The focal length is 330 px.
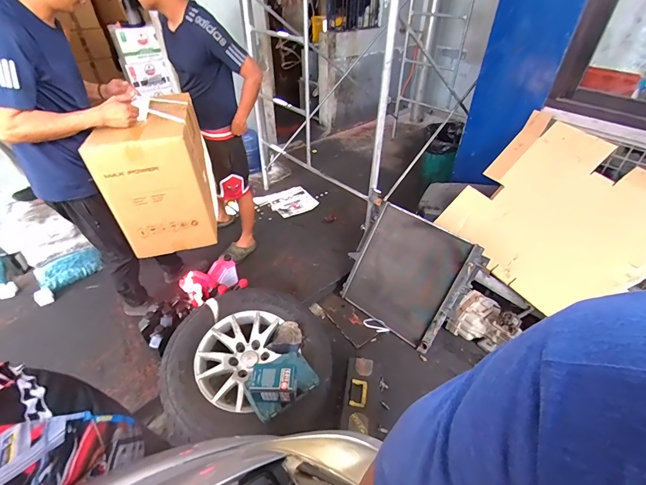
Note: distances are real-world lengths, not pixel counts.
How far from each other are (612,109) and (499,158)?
20.15 inches

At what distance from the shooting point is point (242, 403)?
4.309 ft

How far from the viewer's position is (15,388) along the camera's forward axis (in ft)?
1.45

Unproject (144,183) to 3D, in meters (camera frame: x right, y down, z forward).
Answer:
(-0.624, -0.206, 1.139)

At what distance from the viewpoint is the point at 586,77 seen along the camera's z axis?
4.998 ft

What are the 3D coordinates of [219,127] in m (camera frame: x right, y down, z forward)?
(-0.532, -0.588, 1.672)

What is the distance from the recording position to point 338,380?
163.1 centimetres

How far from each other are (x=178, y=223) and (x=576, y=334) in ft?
4.33

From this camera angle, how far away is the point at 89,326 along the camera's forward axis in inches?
75.84

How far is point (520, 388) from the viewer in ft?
0.57

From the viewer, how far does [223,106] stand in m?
1.60

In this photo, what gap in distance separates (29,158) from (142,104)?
1.374 feet

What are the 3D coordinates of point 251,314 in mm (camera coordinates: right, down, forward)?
(-350, 354, 1594)

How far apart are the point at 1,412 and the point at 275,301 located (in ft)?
4.07

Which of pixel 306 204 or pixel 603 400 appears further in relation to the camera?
pixel 306 204

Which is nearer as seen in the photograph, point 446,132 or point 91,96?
point 91,96

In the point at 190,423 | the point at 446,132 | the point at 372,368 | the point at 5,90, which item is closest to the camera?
the point at 5,90

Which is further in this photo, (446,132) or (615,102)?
(446,132)

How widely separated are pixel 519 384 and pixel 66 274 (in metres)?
2.49

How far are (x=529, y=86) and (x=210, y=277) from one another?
201.1 centimetres

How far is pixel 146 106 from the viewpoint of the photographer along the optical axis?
1.20 m

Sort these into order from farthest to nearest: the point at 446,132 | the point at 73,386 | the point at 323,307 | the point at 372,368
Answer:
the point at 446,132 → the point at 323,307 → the point at 372,368 → the point at 73,386

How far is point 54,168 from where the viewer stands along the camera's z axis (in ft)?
3.83
